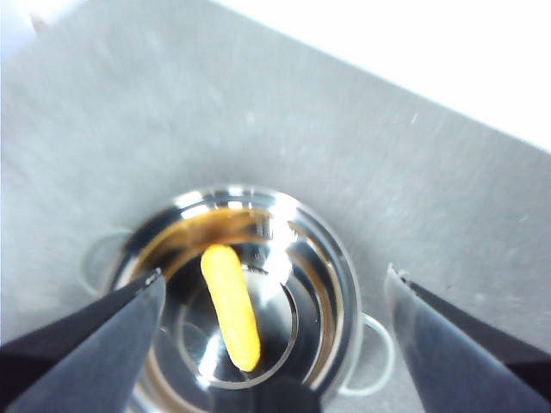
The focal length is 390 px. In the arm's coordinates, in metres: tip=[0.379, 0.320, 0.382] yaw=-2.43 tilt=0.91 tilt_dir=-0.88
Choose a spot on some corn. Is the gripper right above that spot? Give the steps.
Corn: at (231, 305)
Spot straight below the gripper: (269, 399)
Error right in the picture ≈ -0.042 m
Error up in the picture ≈ 0.077 m
Picture right, in the arm's axes = (cos(yaw), sin(yaw)) = (cos(-2.43), sin(-2.43)) = (-0.757, -0.653)
Picture up, in the arm's axes = (-sin(yaw), cos(yaw)) = (0.653, -0.757)
Move = error right × picture right + error up × picture up = -0.042 × (-0.757, -0.653) + 0.077 × (0.653, -0.757) = (0.082, -0.031) m
New position = tip + move = (0.379, 0.320) + (0.082, -0.031) = (0.461, 0.289) m
Distance to move = √(0.082² + (-0.031)²) = 0.088 m
Lined up (within 0.02 m)? 0.088 ≥ 0.02, so no
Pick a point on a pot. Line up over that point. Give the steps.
Pot: at (332, 258)
Spot straight below the gripper: (269, 399)
Error right in the picture ≈ 0.056 m
Error up in the picture ≈ 0.113 m
Picture right, in the arm's axes = (cos(yaw), sin(yaw)) = (cos(-2.43), sin(-2.43)) = (-0.757, -0.653)
Picture up, in the arm's axes = (-sin(yaw), cos(yaw)) = (0.653, -0.757)
Move = error right × picture right + error up × picture up = 0.056 × (-0.757, -0.653) + 0.113 × (0.653, -0.757) = (0.031, -0.122) m
New position = tip + move = (0.379, 0.320) + (0.031, -0.122) = (0.410, 0.198) m
Distance to move = √(0.031² + (-0.122)²) = 0.126 m
Lined up before the move (within 0.02 m)? 0.126 ≥ 0.02, so no
